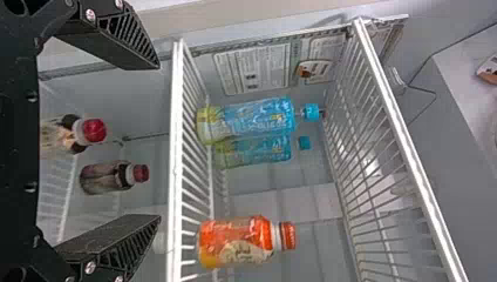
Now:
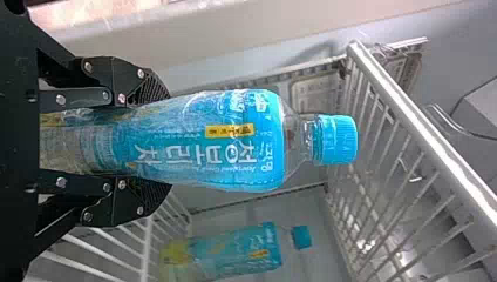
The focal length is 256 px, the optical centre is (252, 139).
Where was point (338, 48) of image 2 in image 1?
[347, 18]
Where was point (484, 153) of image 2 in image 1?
[433, 97]
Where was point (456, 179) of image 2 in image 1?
[387, 107]
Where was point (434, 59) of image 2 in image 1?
[412, 28]
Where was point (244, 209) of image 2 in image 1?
hidden
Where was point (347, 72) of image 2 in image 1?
[350, 35]
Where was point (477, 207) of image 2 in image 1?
[391, 120]
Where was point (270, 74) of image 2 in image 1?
[298, 33]
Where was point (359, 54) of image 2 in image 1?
[357, 27]
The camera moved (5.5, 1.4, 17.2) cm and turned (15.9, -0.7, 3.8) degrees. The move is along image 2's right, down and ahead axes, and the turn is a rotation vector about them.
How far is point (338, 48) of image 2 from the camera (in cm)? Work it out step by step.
Match in image 1: (347, 18)
Lens distortion: small
With the camera's turn undone = (347, 18) rotated by (-15.9, 0.7, -3.8) degrees = (337, 91)
Parallax in y = 91 − 48 = 43 px
Pixels from centre = 91 − 139 = -48 px
Depth = (focal length × move down − pixels from centre × move ahead) / parallax = (256 × 1.4 − (-48) × 17.2) / 43 = (358.4 − (-825.6)) / 43 = 1184 / 43 = 27.5 cm
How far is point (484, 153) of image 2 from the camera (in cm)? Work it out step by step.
Match in image 1: (433, 97)
Lens distortion: small
With the camera's turn undone = (433, 97) rotated by (-15.9, 0.7, -3.8) degrees = (434, 156)
Parallax in x = 434 − 484 = -50 px
Pixels from centre = 434 − 252 = 182 px
Depth = (focal length × move right − pixels from centre × move ahead) / parallax = (256 × 5.5 − 182 × 17.2) / (-50) = (1408 − 3130.4) / (-50) = -1722.4 / (-50) = 34.4 cm
